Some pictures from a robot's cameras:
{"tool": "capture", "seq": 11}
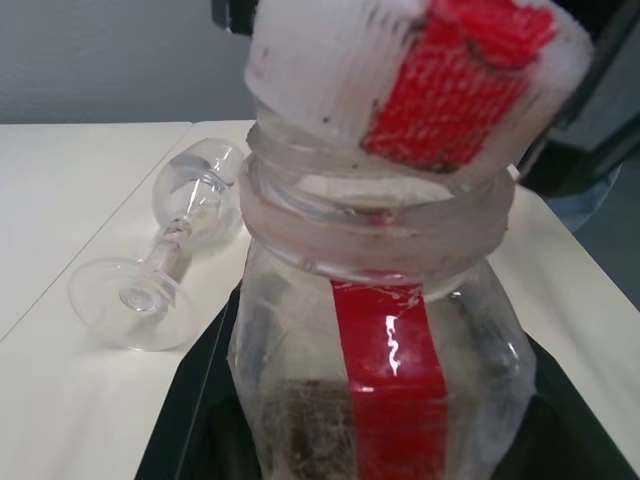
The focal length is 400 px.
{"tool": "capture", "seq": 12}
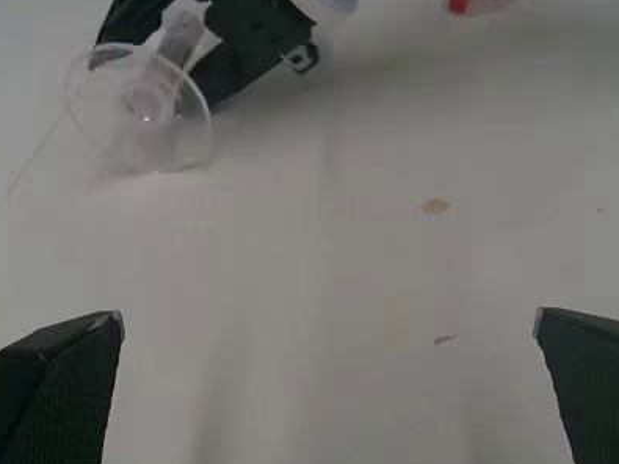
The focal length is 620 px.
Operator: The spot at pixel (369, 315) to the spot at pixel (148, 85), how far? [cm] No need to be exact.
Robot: 15
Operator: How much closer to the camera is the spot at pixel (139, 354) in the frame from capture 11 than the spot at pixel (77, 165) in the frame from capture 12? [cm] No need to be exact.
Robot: 10
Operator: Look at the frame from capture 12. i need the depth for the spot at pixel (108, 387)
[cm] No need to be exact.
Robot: 9
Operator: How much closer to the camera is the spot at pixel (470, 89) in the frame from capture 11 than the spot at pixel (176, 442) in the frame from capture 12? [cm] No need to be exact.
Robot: 13
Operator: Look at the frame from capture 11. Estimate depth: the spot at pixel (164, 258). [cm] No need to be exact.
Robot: 28
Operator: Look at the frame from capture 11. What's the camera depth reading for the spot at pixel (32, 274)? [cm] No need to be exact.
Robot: 32
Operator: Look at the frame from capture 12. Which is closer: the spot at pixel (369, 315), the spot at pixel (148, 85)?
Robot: spot at pixel (369, 315)
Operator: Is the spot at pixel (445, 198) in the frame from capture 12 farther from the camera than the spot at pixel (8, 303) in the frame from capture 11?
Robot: no
